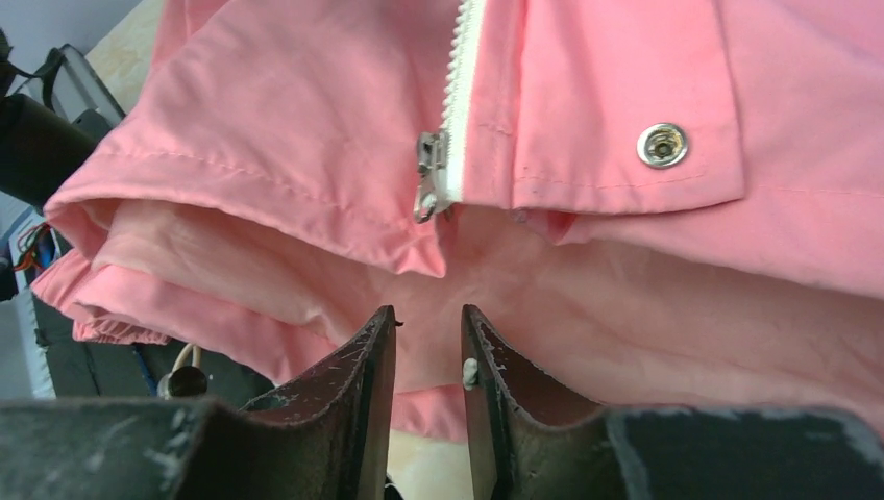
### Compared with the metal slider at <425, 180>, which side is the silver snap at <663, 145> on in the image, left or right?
right

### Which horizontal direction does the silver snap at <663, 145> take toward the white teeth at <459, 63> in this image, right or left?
left

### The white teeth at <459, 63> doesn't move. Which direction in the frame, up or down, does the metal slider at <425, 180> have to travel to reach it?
up

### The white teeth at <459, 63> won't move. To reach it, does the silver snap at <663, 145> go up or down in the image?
up

